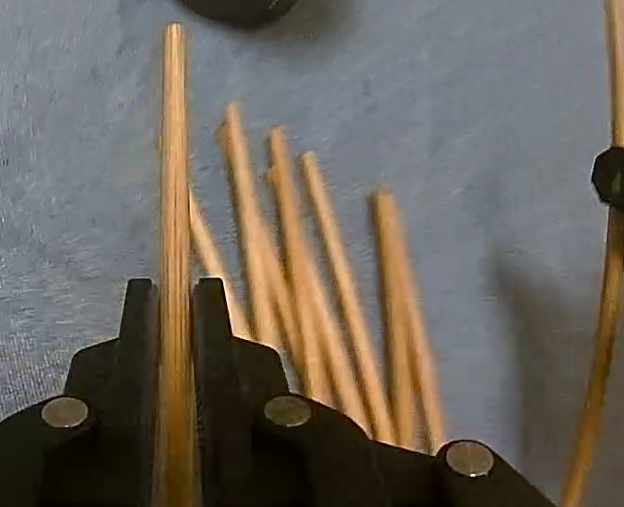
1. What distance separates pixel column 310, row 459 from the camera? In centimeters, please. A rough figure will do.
8cm
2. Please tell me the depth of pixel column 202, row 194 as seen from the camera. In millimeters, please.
222mm
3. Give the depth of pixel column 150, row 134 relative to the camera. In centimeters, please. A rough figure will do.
22cm
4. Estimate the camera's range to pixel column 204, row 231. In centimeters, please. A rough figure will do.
22cm
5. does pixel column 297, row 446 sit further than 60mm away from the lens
Yes
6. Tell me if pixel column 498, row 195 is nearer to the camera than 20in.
Yes
